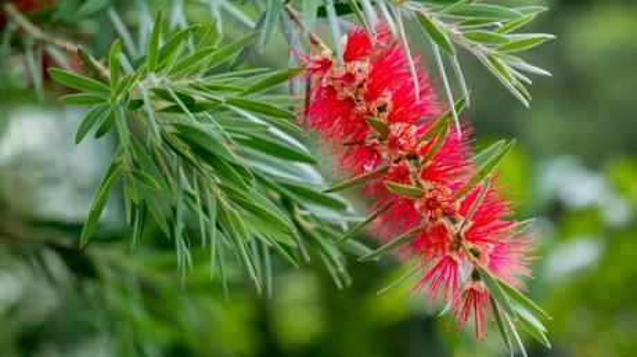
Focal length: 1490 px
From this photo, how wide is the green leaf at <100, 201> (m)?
about 0.006 m

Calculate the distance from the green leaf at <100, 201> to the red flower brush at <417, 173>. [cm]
about 14.5 cm

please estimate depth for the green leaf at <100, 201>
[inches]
about 26.7 in

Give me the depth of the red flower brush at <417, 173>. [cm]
about 67.6 cm

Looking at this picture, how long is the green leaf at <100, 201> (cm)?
about 4.3 cm

